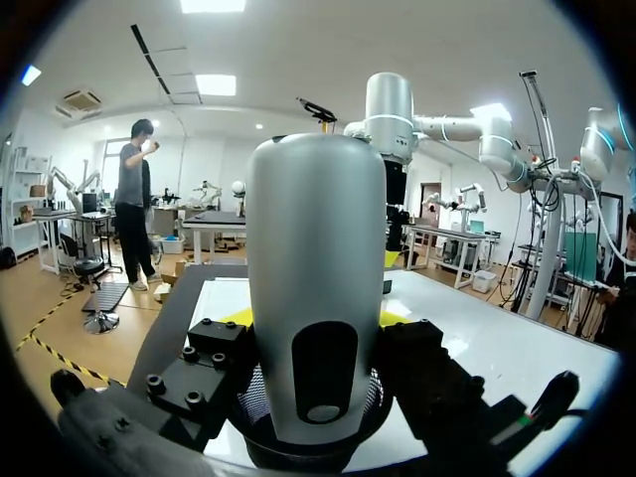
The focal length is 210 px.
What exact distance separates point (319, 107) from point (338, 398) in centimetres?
166.4

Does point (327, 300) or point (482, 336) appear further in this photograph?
point (482, 336)

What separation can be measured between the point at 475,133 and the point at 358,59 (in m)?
2.003

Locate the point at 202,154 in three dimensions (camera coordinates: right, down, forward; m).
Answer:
(-2.716, -1.843, 4.157)

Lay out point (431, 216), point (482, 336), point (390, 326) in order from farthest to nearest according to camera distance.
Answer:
point (431, 216) > point (482, 336) > point (390, 326)

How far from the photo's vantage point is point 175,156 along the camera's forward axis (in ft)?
12.851

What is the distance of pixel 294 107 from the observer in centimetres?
319.3

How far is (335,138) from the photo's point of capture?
7.1 cm

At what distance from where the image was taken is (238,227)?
1.406 metres

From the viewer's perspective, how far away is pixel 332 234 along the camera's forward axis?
71 millimetres

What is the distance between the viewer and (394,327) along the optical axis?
85 millimetres

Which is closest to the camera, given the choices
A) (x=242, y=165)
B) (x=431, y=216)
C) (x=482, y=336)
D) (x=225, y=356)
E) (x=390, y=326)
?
(x=225, y=356)

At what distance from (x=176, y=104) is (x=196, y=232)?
9.781 ft

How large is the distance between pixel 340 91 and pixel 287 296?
3.232 m

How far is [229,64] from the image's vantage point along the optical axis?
5.780 ft

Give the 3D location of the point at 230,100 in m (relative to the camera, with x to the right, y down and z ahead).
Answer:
(-1.471, -2.213, 2.790)

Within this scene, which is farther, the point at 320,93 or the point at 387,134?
the point at 320,93

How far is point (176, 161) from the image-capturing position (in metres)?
3.951

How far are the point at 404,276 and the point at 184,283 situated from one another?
1.872 ft

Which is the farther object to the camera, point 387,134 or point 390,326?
point 387,134

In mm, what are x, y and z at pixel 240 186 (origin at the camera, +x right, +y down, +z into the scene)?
(-597, -362, 1529)

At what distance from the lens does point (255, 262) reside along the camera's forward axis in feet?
0.256
